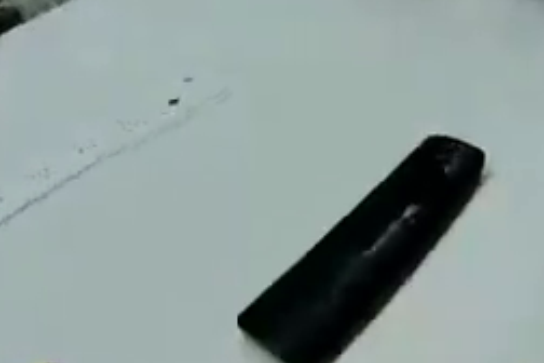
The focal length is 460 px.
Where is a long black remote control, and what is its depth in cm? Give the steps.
Position in the image: (363, 256)
Endpoints: (342, 221), (405, 284)
Size in pixels = sqrt((405 - 342)^2 + (284 - 221)^2) = 89 px
Actual size: about 4.1 cm
Distance from the camera = focal length * actual size / size in pixels = 460 * 4.1 / 89 = 21.2 cm
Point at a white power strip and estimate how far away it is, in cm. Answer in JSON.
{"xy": [68, 160], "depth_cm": 31.1}
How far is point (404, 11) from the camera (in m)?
0.437
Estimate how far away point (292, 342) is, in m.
0.164
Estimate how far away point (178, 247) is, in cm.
22.9
